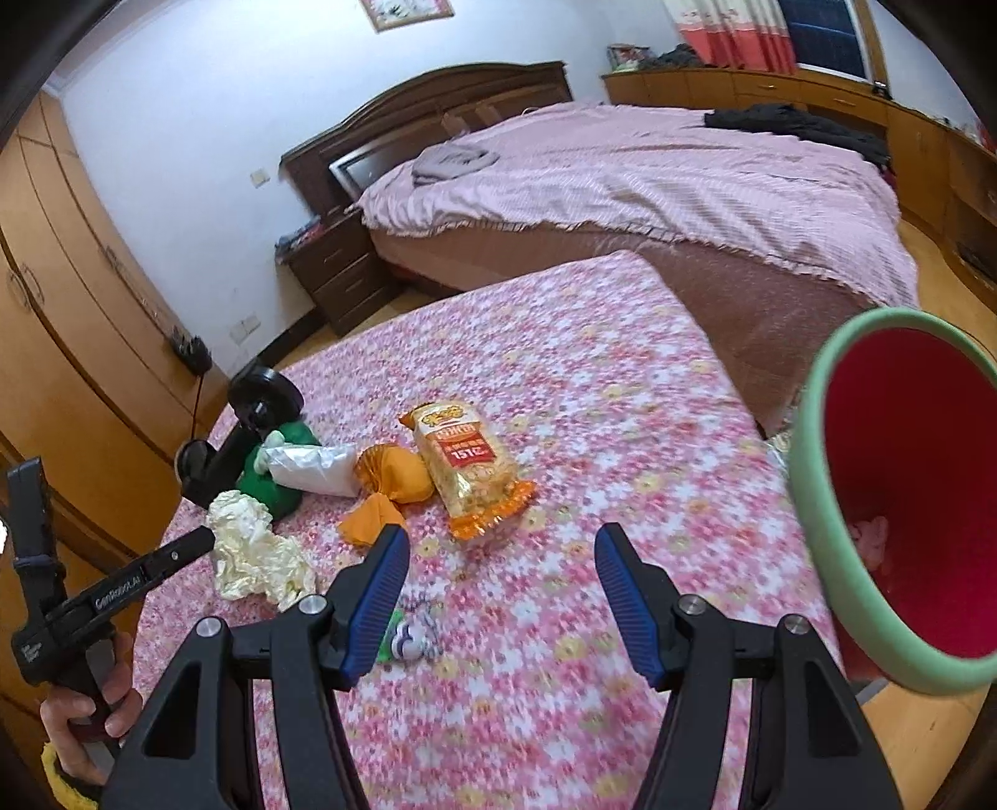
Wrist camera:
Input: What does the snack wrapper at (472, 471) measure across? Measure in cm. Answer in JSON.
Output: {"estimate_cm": 4.3}
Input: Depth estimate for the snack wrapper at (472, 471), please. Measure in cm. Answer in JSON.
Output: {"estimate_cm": 19.2}
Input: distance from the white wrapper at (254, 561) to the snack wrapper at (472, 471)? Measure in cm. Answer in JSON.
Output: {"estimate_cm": 14.5}
